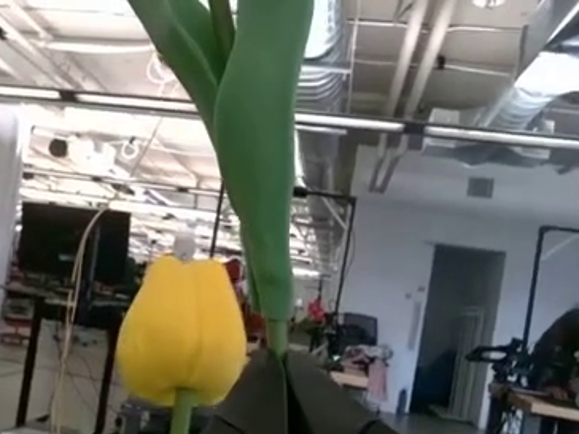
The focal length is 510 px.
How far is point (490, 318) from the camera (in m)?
4.95
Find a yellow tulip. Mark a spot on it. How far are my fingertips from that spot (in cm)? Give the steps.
Where the fingertips would meet: at (282, 375), depth: about 10.9 cm
Yellow tulip: at (182, 344), depth: about 14.3 cm
Ahead = object depth - fingertip depth = 14.3 - 10.9 = 3.4 cm
Right of the fingertips: about -2.5 cm
Down from the fingertips: about -0.3 cm
Straight-line distance = sqrt(ahead^2 + right^2 + down^2) = sqrt(3.4^2 + (-2.5)^2 + (-0.3)^2) = 4.2 cm
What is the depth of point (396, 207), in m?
5.05
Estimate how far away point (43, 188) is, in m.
4.80
